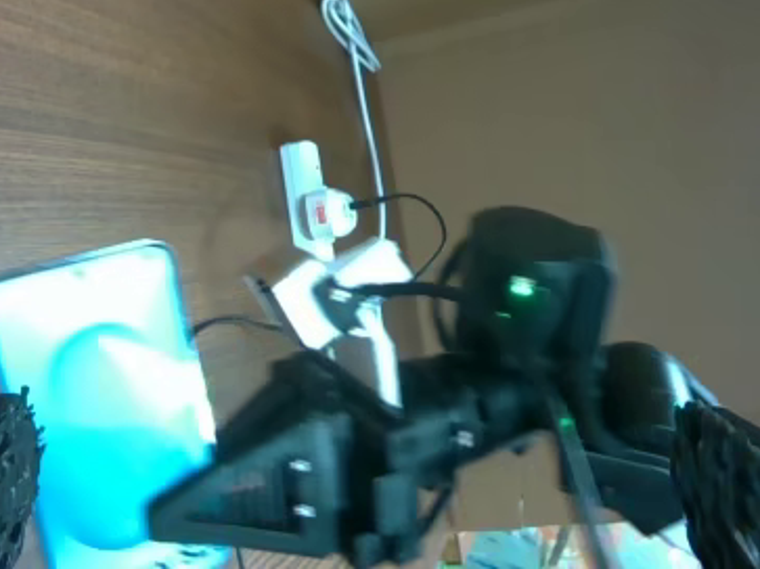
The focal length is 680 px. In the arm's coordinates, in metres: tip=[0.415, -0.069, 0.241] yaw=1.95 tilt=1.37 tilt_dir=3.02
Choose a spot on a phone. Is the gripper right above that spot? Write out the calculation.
Phone: pixel (80, 314)
Where the gripper would land: left of the image
Gap right in the image ≈ 0.090 m
Gap up in the image ≈ 0.078 m
Image right, in the arm's axes = (cos(yaw), sin(yaw)) = (cos(1.95), sin(1.95)) = (-0.370, 0.929)
Image up, in the arm's axes = (-sin(yaw), cos(yaw)) = (-0.929, -0.370)
Move = gap right × image right + gap up × image up = 0.090 × (-0.370, 0.929) + 0.078 × (-0.929, -0.370) = (-0.106, 0.055) m
Target = tip + move = (0.415, -0.069) + (-0.106, 0.055) = (0.309, -0.014) m
Distance to move = √((-0.106)² + 0.055²) = 0.119 m
Lined up (within 0.02 m)? 0.119 ≥ 0.02, so no
